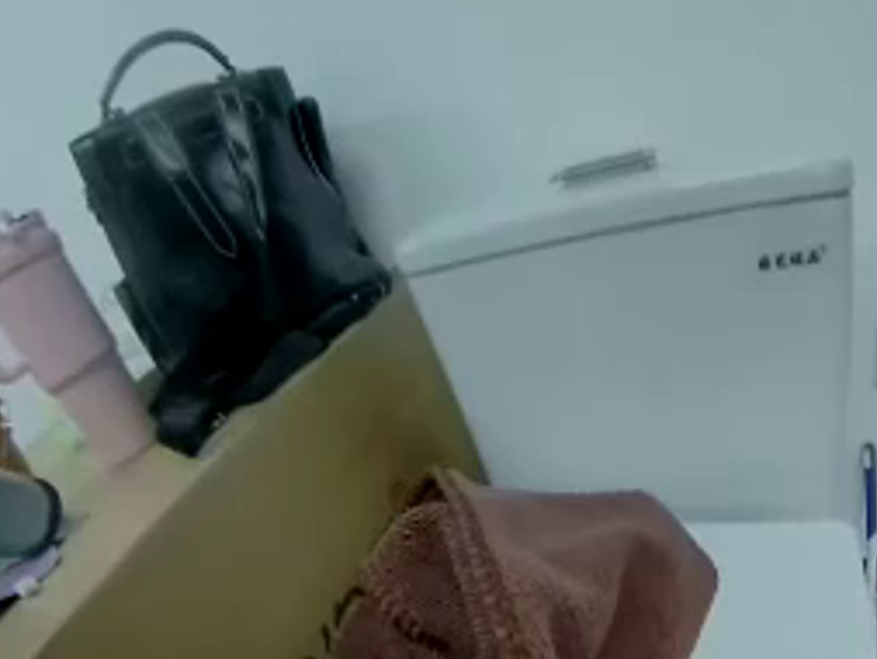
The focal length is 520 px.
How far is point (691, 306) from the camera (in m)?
0.371
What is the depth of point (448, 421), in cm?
68.7
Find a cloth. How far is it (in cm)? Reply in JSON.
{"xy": [500, 598], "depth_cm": 10.1}
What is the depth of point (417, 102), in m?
0.535
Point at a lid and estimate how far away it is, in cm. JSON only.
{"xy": [487, 234], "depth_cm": 38.6}
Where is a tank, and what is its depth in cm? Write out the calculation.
Position in the image: (656, 338)
Opposite edges: (439, 346), (851, 341)
Size in the image = sqrt((851 - 439)^2 + (346 - 341)^2) = 412 px
Physical size: about 33.8 cm
Distance = focal length * physical size / size in the image = 520 * 33.8 / 412 = 42.7 cm
